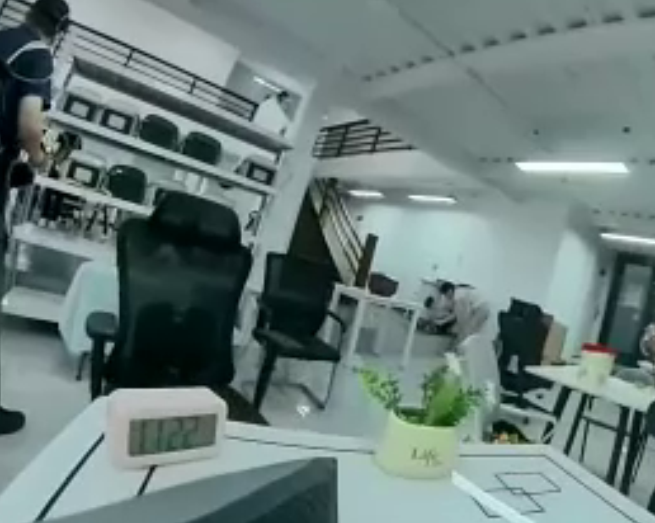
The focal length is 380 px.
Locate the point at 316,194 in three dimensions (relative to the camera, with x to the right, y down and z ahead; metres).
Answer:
(-0.176, -0.935, 5.662)

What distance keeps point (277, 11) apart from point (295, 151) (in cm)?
123.5

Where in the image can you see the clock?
(168, 432)

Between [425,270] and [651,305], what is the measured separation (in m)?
2.860

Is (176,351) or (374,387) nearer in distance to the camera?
(374,387)

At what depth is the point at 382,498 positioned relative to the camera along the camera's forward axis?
44.3 centimetres

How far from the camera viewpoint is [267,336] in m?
1.483

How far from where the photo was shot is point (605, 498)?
41.7cm

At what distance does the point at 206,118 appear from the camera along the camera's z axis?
3169 mm

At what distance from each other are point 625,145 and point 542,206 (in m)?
1.355

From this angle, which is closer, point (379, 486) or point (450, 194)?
point (379, 486)

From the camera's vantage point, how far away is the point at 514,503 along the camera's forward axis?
42.7 cm

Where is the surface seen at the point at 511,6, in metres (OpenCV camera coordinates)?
(1.005, -1.684, 2.033)

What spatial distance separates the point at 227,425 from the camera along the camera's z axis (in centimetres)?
58.5

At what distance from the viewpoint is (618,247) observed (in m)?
3.595

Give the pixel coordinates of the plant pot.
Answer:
[415, 448]

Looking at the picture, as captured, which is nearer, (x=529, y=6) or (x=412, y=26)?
(x=529, y=6)

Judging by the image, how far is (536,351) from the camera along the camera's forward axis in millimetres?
2769

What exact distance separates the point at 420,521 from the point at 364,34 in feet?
11.416
